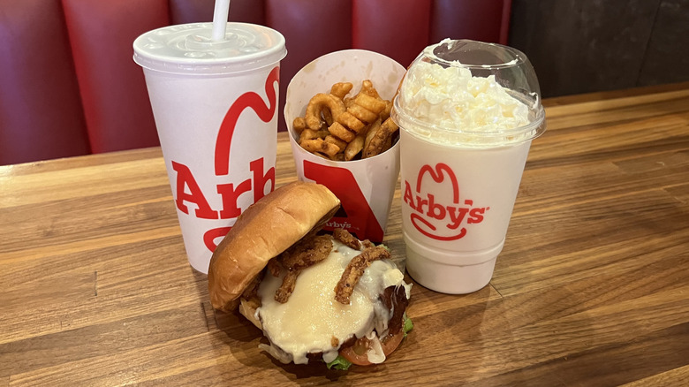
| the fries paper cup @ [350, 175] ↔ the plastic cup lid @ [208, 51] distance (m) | 0.13 |
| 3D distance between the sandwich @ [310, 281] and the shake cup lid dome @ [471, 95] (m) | 0.16 |
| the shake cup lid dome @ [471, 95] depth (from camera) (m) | 0.43 |
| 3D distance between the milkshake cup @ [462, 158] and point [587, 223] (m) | 0.20 |
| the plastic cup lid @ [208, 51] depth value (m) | 0.43 |
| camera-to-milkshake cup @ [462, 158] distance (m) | 0.43 |
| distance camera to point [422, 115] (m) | 0.44 |
